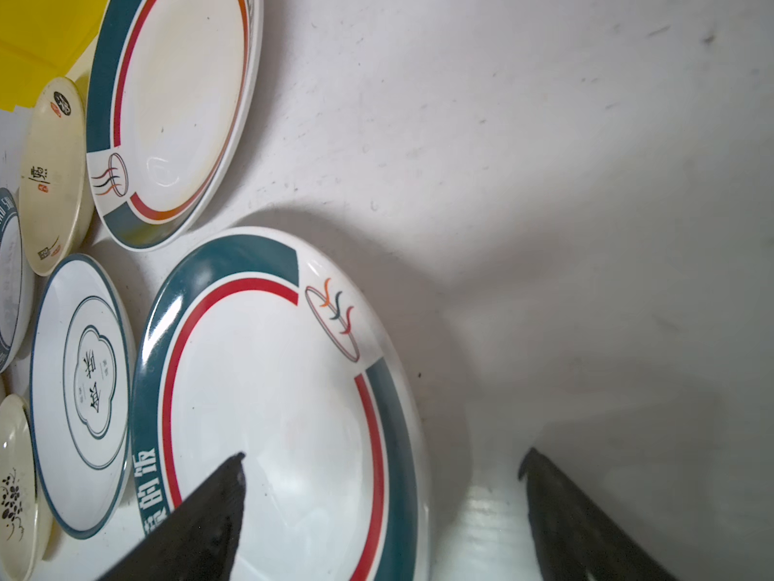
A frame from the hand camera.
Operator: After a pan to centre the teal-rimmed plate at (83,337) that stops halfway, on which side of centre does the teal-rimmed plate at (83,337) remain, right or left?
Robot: Left
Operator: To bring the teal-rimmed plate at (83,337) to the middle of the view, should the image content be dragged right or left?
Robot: Right
